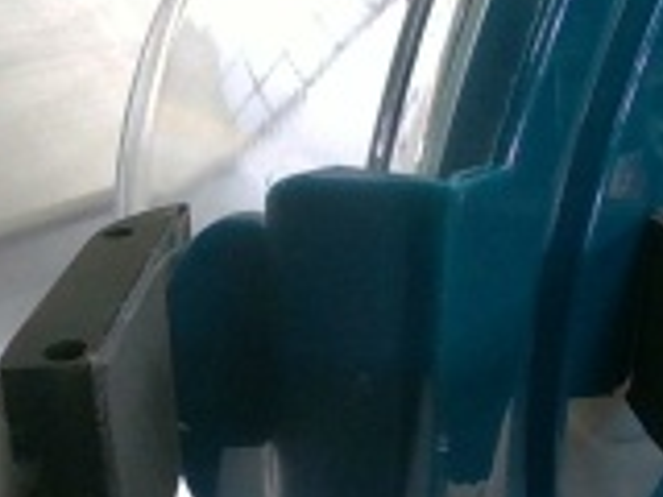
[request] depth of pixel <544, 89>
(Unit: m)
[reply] 0.088 m
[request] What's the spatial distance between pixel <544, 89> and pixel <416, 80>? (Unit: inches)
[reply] 0.5 in
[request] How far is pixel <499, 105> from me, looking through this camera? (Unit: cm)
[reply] 8.8 cm
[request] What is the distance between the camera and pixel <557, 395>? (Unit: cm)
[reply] 10.0 cm
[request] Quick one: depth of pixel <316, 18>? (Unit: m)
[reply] 0.118 m
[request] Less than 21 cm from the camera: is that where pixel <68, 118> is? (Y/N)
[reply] N
